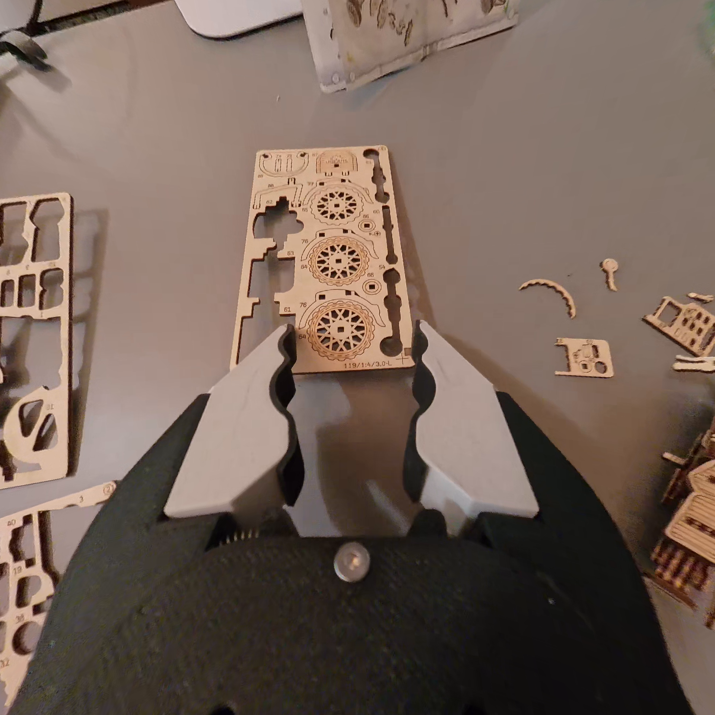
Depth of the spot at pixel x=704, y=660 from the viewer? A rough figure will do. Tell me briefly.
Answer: That's 0.14 meters.
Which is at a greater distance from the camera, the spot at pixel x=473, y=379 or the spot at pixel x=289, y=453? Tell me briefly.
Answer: It would be the spot at pixel x=473, y=379.
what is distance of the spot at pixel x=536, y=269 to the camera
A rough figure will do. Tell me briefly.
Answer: It's roughly 0.19 meters from the lens.
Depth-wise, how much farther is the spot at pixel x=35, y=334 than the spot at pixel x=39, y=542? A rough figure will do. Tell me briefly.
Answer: 0.03 meters more distance.
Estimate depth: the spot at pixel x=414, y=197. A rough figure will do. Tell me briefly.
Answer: I'd estimate 0.20 meters.
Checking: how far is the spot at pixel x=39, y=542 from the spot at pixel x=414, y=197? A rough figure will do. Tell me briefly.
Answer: Best guess: 0.28 meters.
